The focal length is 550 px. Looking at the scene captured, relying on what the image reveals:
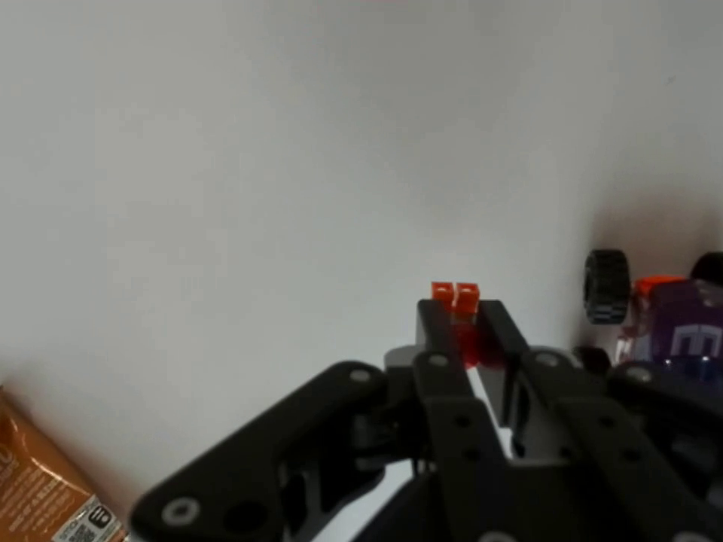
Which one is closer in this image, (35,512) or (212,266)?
(212,266)

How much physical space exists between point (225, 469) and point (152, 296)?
0.544 ft

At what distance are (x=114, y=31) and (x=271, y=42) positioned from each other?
0.192 ft

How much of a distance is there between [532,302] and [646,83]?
88mm

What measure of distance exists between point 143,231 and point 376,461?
6.09 inches

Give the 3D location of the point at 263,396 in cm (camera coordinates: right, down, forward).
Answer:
(-4.5, 5.7, 25.3)

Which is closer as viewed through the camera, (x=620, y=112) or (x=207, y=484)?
(x=207, y=484)

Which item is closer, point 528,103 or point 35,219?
point 528,103

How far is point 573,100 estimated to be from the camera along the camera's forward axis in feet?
0.635

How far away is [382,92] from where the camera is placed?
0.200 meters

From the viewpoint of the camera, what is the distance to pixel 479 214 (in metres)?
0.211

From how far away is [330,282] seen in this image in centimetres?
22.9

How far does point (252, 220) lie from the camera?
22.3 cm

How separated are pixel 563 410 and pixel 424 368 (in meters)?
0.033

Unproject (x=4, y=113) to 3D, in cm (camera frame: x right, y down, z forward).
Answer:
(-14.1, -6.2, 21.9)

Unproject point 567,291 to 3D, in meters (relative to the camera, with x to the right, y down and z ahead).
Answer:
(0.081, 0.008, 0.218)

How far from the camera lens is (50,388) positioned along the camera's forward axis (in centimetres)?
26.5

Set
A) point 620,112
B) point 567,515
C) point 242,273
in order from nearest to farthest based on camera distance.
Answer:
1. point 567,515
2. point 620,112
3. point 242,273

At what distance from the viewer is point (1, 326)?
0.256m

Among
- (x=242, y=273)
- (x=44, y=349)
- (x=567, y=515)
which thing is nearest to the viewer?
(x=567, y=515)

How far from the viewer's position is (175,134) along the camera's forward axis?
0.214 meters

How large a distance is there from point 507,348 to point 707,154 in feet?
0.394

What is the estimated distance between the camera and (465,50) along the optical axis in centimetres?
19.2
